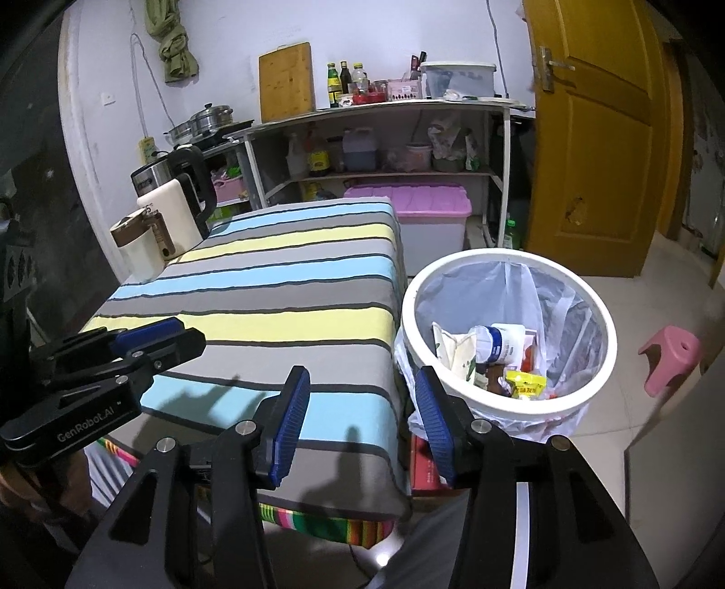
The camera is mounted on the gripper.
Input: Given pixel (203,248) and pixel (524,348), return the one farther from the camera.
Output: Pixel (203,248)
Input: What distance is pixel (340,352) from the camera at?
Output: About 25.1 cm
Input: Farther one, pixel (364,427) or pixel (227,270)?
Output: Pixel (227,270)
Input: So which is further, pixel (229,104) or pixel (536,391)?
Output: Pixel (229,104)
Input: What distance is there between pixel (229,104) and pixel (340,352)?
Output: About 171.2 cm
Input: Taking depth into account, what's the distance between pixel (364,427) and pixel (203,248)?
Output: About 49.6 cm
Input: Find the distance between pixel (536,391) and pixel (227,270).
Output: About 46.7 cm
